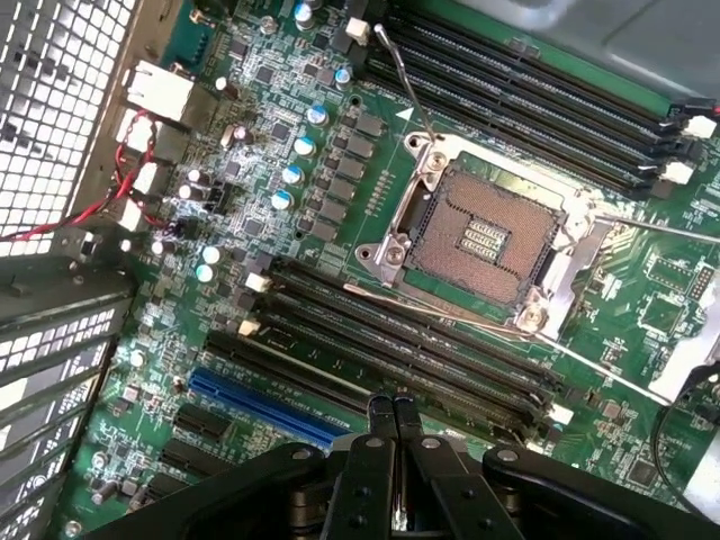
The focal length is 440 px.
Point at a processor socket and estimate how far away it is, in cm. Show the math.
Position in the image: (484, 239)
Edge pixels: (425, 214), (542, 264)
Apparent size = sqrt((542 - 425)^2 + (264 - 214)^2) = 127 px
Real size: about 5.9 cm
Depth = focal length * real size / apparent size = 440 * 5.9 / 127 = 20.4 cm
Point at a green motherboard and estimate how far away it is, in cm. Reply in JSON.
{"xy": [641, 295], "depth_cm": 20.5}
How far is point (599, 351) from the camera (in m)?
0.209
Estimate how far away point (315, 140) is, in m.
0.205
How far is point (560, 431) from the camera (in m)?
0.197
